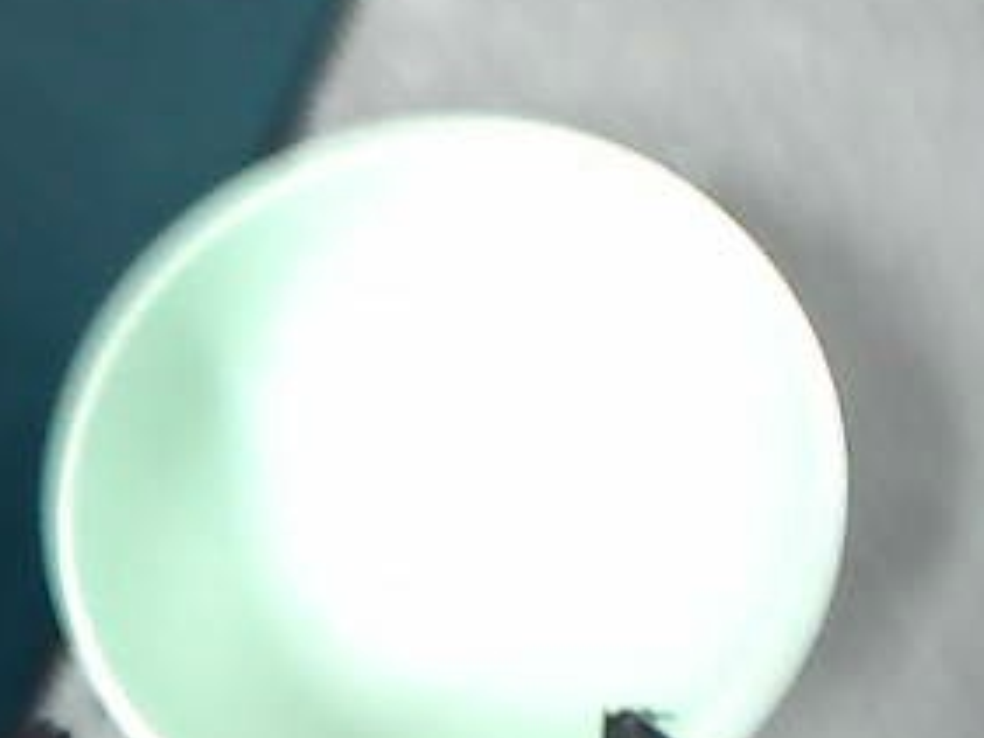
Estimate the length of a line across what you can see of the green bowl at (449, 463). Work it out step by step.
Actual size ≈ 13.6 cm
Edge pixels: (103, 702), (781, 282)
Apparent size = sqrt((781 - 103)^2 + (702 - 282)^2) = 798 px
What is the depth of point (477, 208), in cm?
32.0
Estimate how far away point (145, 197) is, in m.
0.369
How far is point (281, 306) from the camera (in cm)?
32.8
